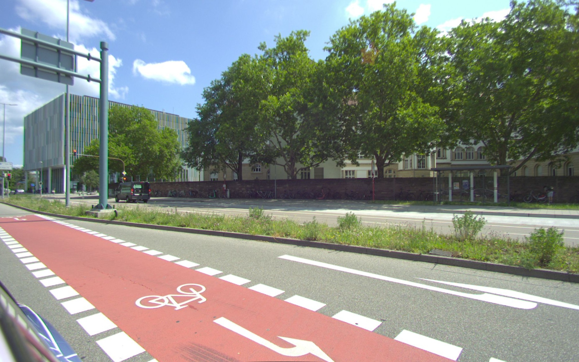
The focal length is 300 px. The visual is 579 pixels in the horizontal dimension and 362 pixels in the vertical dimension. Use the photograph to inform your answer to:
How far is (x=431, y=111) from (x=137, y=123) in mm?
49184

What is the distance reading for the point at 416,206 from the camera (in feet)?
67.8

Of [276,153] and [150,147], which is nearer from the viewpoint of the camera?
[276,153]

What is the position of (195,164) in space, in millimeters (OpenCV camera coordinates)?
(-11219, -1831, 37713)

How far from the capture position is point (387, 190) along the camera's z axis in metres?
30.0

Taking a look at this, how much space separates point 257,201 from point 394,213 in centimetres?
1718

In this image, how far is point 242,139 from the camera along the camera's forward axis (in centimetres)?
3292

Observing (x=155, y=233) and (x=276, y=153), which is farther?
(x=276, y=153)

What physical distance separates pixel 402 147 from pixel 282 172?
22.6 m

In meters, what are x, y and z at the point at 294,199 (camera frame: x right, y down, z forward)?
(1.06, 2.17, 34.30)

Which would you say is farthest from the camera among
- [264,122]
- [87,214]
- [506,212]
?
[264,122]

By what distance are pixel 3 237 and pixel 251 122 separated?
1049 inches

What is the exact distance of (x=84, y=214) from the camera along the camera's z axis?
13447mm

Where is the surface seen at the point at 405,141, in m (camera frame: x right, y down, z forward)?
(9.18, -2.89, 22.91)

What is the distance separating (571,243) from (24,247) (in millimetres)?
11052

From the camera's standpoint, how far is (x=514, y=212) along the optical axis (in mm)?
15475

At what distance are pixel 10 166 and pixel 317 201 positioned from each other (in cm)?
4043

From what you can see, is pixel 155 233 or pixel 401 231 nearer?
pixel 401 231

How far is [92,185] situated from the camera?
7589cm

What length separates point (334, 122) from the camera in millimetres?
26076

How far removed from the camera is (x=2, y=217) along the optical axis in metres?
14.8

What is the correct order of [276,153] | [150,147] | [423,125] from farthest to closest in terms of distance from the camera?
[150,147], [276,153], [423,125]

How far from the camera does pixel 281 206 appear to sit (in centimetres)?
2637
